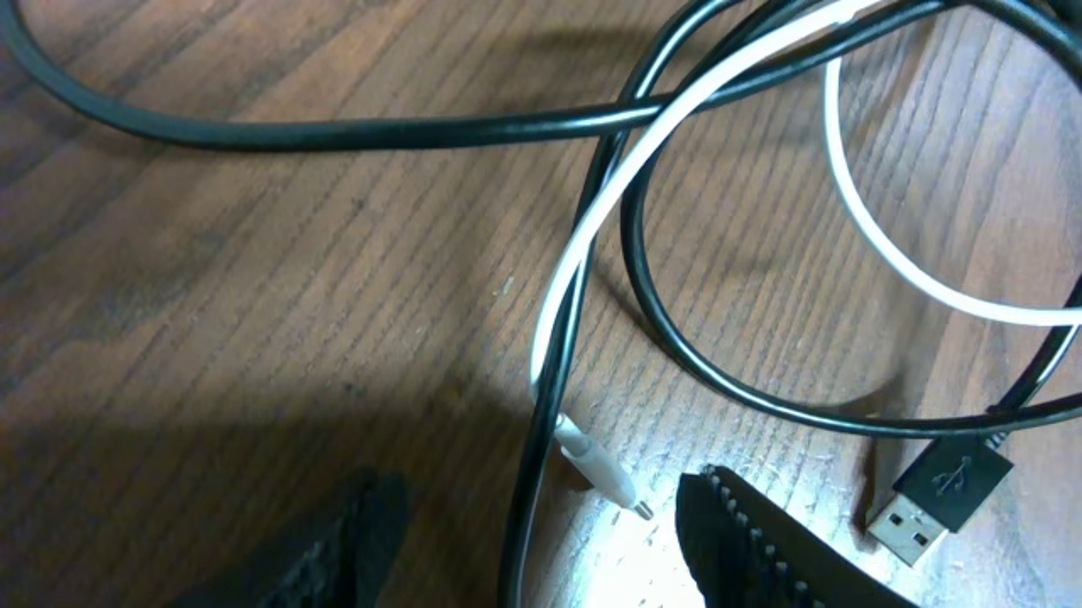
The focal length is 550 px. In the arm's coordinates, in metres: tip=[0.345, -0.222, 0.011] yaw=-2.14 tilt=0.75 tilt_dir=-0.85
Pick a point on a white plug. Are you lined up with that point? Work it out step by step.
White plug: at (592, 458)
Spot straight below the gripper: (522, 492)
Error right in the image ~ 0.014 m
Error up in the image ~ 0.006 m
Image right, in the arm's axes = (cos(yaw), sin(yaw)) = (cos(-2.14), sin(-2.14)) = (-0.539, -0.842)
Image up, in the arm's axes = (-sin(yaw), cos(yaw)) = (0.842, -0.539)
Move = error right * image right + error up * image up = 0.014 * (-0.539, -0.842) + 0.006 * (0.842, -0.539) = (-0.002, -0.015) m
Goal = tip + move = (0.345, -0.222) + (-0.002, -0.015) = (0.343, -0.237) m
Distance to move = sqrt((-0.002)**2 + (-0.015)**2) = 0.015 m
Lined up (within 0.02 m)? 0.015 < 0.02, so yes
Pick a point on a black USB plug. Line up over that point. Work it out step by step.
Black USB plug: at (959, 470)
Spot straight below the gripper: (522, 492)
Error right in the image ~ 0.101 m
Error up in the image ~ 0.004 m
Image right, in the arm's axes = (cos(yaw), sin(yaw)) = (cos(-2.14), sin(-2.14)) = (-0.539, -0.842)
Image up, in the arm's axes = (-sin(yaw), cos(yaw)) = (0.842, -0.539)
Move = error right * image right + error up * image up = 0.101 * (-0.539, -0.842) + 0.004 * (0.842, -0.539) = (-0.051, -0.087) m
Goal = tip + move = (0.345, -0.222) + (-0.051, -0.087) = (0.294, -0.309) m
Distance to move = sqrt((-0.051)**2 + (-0.087)**2) = 0.101 m
Lined up before the move (within 0.02 m)? 0.101 >= 0.02, so no
